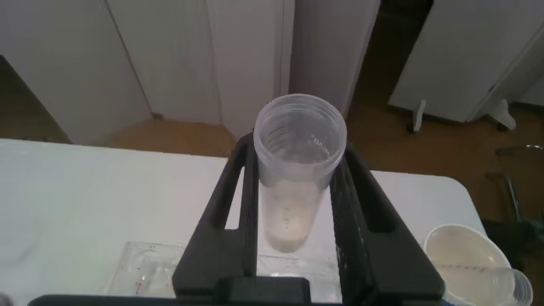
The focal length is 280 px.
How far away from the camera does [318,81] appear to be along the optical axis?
1.117 m

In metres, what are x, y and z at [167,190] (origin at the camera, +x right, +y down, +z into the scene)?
(-0.149, 0.051, 0.401)

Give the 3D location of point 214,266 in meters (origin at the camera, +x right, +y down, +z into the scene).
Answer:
(-0.014, 0.027, 0.068)

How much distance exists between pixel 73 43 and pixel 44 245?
105.1cm

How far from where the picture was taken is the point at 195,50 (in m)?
1.163

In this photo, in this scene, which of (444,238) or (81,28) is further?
(81,28)

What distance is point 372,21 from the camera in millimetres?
871

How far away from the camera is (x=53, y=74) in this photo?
1.121 metres

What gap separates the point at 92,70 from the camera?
1.194 meters

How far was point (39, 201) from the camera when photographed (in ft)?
1.270

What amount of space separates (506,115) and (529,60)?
0.336m

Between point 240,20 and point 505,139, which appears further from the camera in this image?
point 505,139

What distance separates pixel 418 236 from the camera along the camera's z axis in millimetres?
367

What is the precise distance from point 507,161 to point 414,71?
636mm

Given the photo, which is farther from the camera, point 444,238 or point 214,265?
point 444,238

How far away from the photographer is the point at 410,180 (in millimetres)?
421

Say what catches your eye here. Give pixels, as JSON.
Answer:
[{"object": "tube", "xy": [292, 212]}]

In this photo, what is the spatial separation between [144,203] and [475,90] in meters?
1.504
